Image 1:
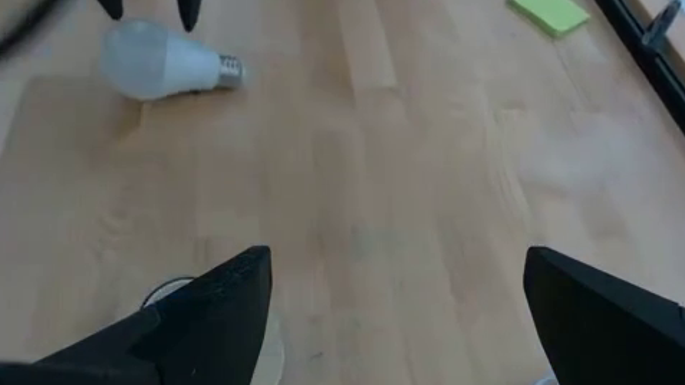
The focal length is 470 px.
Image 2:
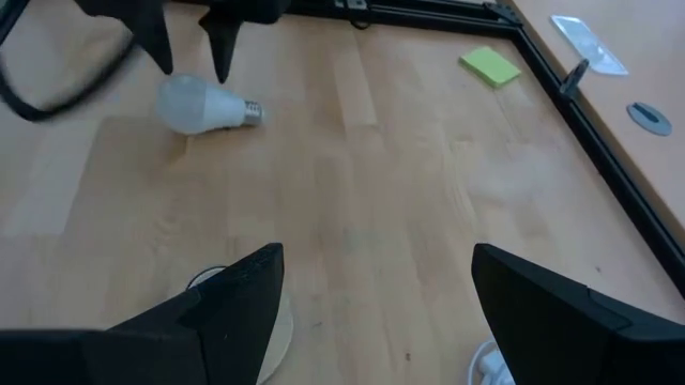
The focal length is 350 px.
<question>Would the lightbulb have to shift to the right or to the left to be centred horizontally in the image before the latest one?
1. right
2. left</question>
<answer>1</answer>
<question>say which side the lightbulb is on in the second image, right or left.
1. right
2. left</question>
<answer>2</answer>
